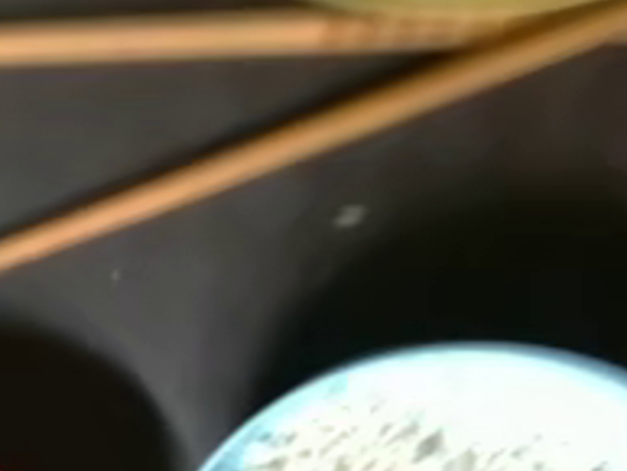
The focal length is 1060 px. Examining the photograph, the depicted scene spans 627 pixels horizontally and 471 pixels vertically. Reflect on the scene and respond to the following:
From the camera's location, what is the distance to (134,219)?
0.23 meters

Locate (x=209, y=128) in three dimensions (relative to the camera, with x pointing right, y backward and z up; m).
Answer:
(-0.023, -0.232, 0.023)

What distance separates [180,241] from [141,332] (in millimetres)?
23

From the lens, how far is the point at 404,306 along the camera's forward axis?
23.9 centimetres

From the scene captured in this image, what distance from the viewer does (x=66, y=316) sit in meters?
0.24

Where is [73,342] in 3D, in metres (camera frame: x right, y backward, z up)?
(-0.055, -0.237, -0.024)

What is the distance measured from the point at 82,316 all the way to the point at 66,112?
46 mm

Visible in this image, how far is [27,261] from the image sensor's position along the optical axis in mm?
235

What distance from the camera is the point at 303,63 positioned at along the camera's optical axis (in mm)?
231

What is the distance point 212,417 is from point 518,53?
10.0 cm

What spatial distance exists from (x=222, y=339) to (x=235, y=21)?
0.07m

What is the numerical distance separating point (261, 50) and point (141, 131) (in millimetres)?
31

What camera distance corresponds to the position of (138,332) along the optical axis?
0.24 meters

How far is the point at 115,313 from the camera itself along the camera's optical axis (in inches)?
9.33

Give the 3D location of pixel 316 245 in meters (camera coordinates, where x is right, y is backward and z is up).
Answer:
(0.000, -0.236, -0.002)

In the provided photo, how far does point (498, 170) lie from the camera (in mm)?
236

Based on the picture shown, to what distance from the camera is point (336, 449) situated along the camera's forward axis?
0.24 m

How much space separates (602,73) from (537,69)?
0.041 feet
